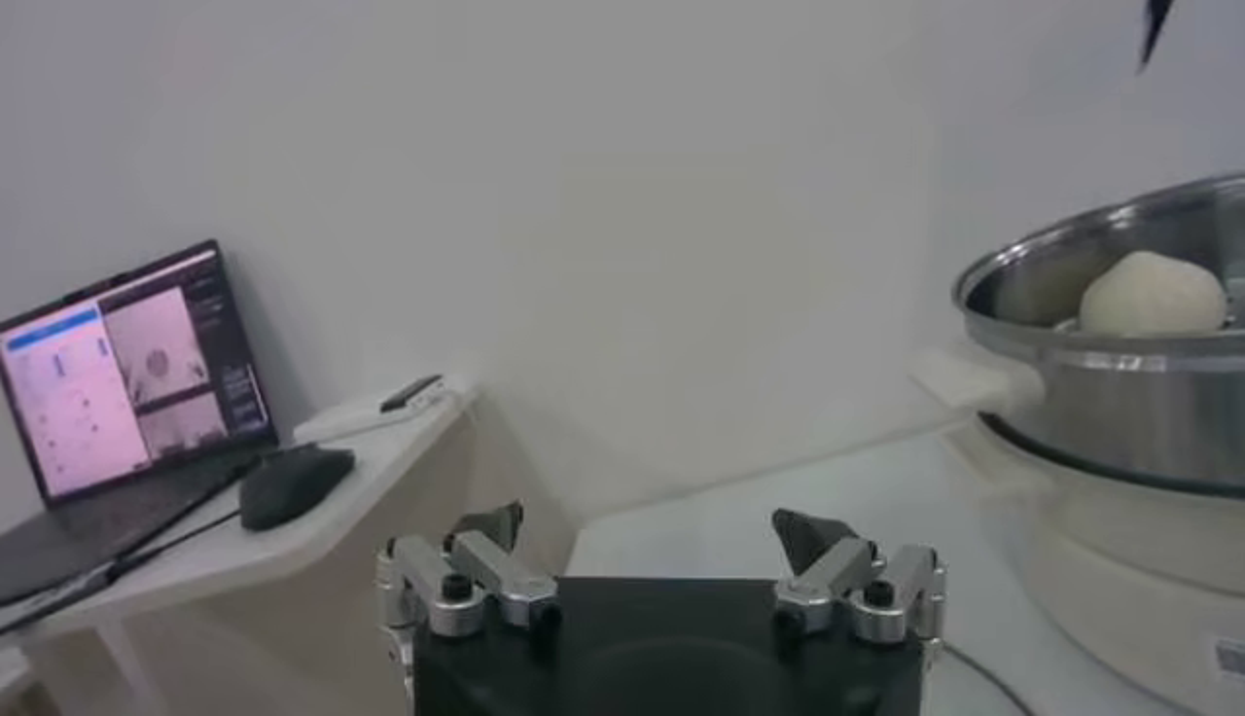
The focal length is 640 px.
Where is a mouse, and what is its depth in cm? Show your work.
Position in the image: (298, 485)
Endpoints: (242, 508), (352, 453)
Size in pixels = √((352 - 242)² + (508 - 453)²) = 123 px
Physical size ≈ 9.2 cm
Depth = focal length · physical size / size in pixels = 640 · 9.2 / 123 = 47.9 cm
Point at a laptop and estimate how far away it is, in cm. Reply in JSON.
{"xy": [135, 382], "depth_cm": 76.3}
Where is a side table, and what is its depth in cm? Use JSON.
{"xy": [185, 553], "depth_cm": 48.6}
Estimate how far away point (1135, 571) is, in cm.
32.8
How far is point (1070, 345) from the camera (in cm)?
30.1
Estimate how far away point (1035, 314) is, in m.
0.439
